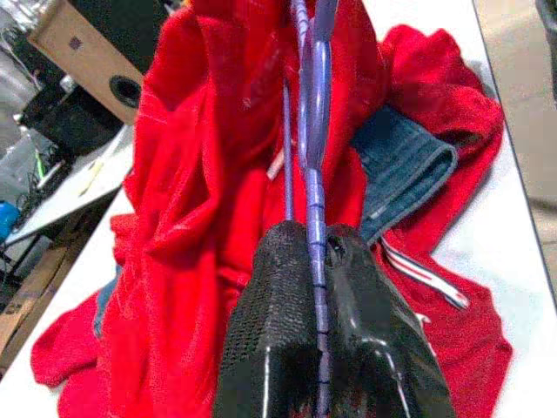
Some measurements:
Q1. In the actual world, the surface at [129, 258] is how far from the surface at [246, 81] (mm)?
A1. 144 mm

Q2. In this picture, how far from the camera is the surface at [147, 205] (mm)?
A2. 237 mm

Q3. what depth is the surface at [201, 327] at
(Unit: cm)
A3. 19.5 cm

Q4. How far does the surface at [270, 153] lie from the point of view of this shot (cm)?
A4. 24.3 cm

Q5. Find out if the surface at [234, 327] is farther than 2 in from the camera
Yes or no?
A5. yes

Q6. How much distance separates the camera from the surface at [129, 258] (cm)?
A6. 24.6 cm

